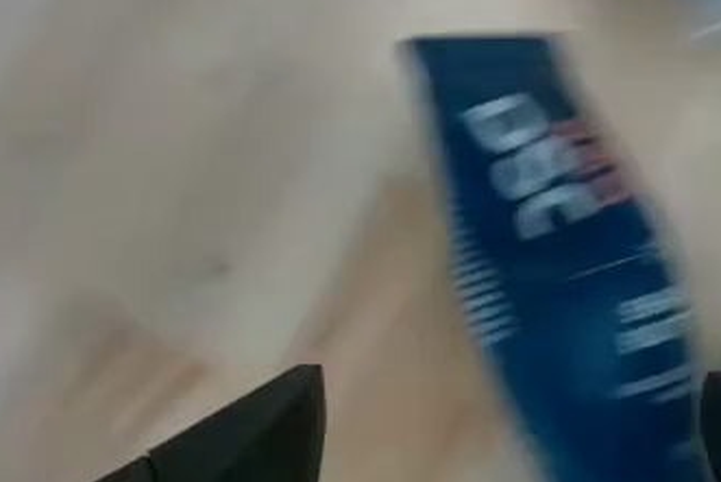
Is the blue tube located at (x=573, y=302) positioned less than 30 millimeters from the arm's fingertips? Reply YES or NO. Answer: YES
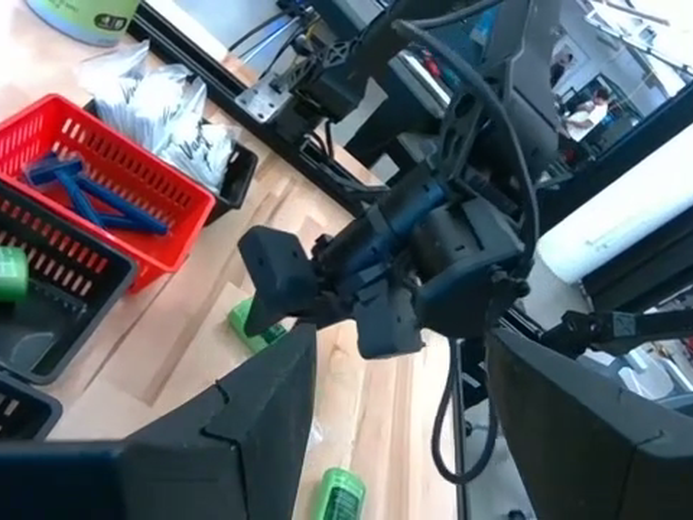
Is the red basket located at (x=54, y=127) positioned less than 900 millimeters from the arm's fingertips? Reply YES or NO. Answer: YES
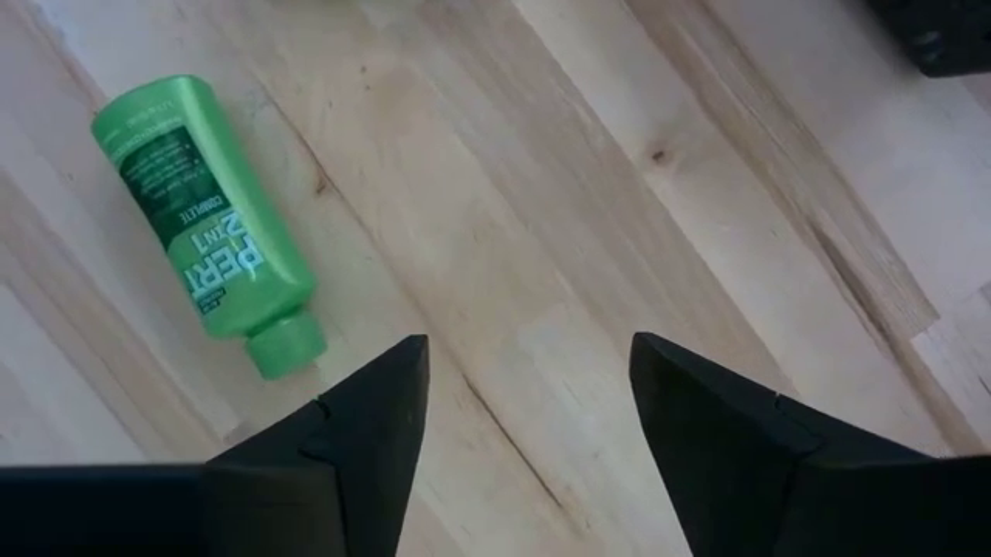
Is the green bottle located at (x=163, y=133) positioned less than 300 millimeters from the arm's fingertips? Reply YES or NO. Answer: YES
